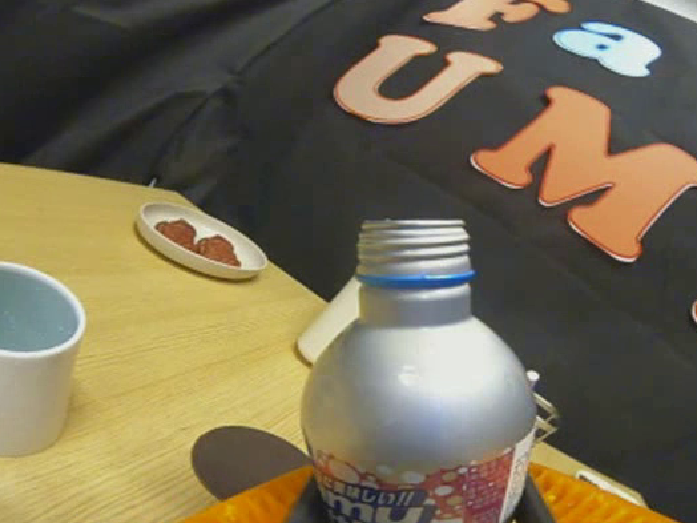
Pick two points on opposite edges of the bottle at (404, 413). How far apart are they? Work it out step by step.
Real size ≈ 5.9 cm
Edge pixels: (301, 413), (535, 413)
Size in pixels = 535 − 301 = 234 px
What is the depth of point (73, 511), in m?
0.142
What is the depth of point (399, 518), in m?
0.099
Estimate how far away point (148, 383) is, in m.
0.272
